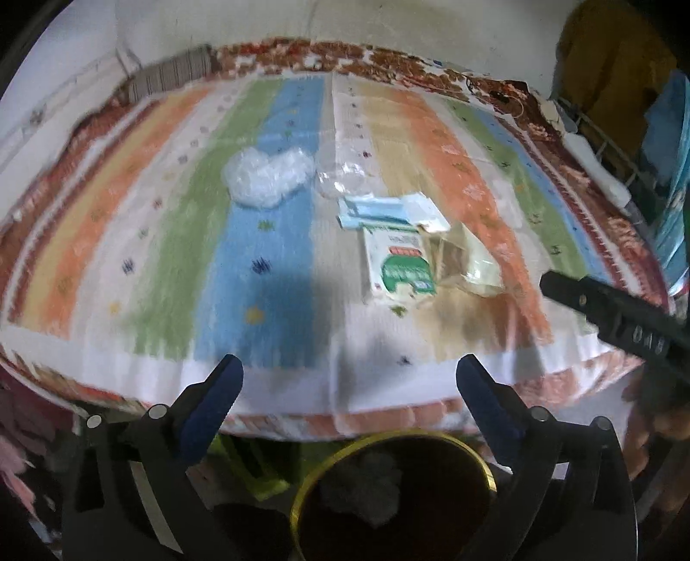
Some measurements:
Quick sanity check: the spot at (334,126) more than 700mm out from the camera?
no
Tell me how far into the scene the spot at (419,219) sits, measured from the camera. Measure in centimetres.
33.4cm
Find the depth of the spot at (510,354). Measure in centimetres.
26.1cm
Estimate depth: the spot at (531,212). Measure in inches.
16.3in
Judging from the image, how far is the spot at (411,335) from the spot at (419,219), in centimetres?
16.1cm
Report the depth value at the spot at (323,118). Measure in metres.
0.475m
